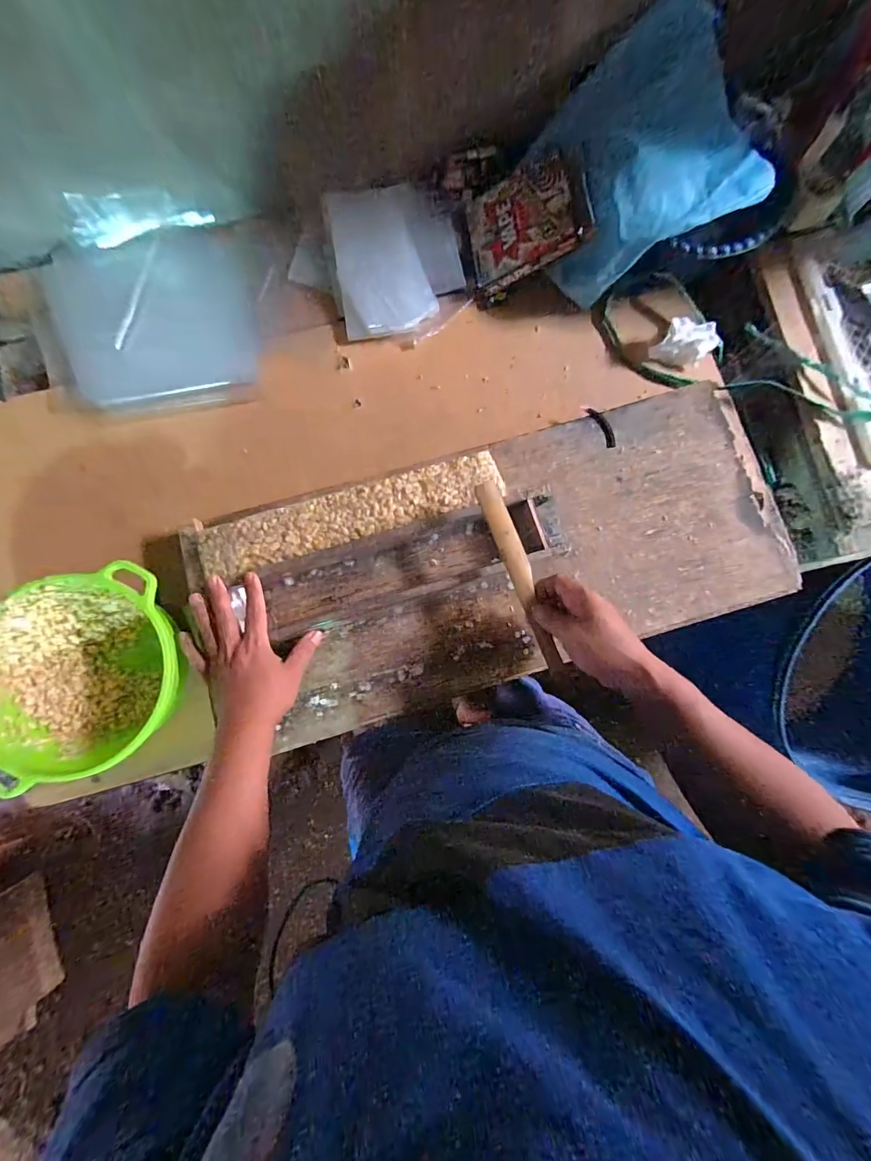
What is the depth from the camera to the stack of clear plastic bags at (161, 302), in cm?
59.3
